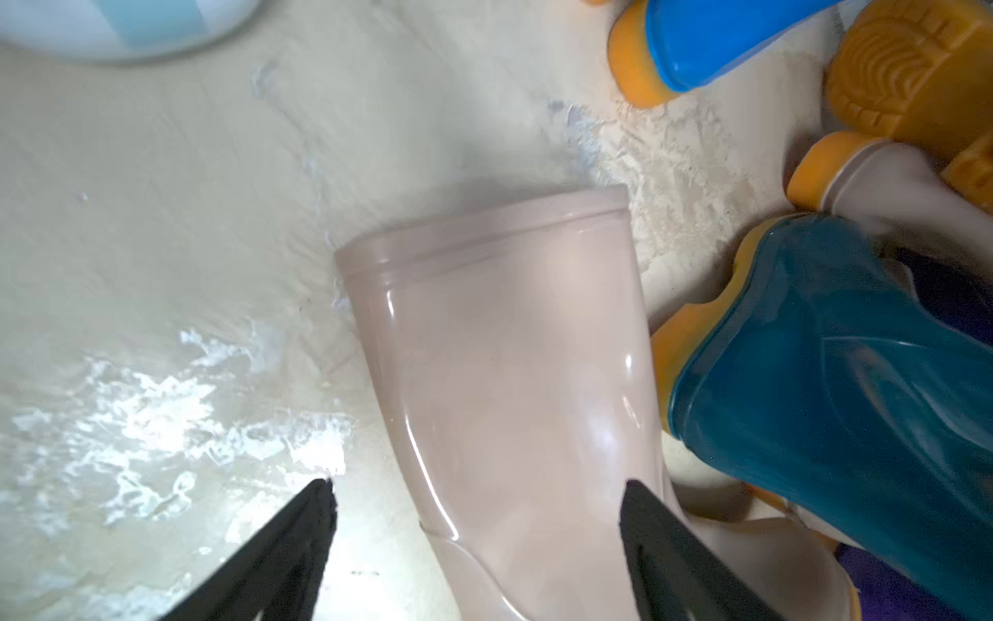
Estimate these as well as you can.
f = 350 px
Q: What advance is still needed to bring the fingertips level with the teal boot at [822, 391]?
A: 6.8 cm
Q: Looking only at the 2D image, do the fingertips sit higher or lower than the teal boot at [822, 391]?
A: lower
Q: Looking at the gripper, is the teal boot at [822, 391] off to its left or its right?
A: right
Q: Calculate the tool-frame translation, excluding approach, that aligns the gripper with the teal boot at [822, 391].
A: right by 16.4 cm; down by 2.3 cm
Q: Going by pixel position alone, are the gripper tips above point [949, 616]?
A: yes
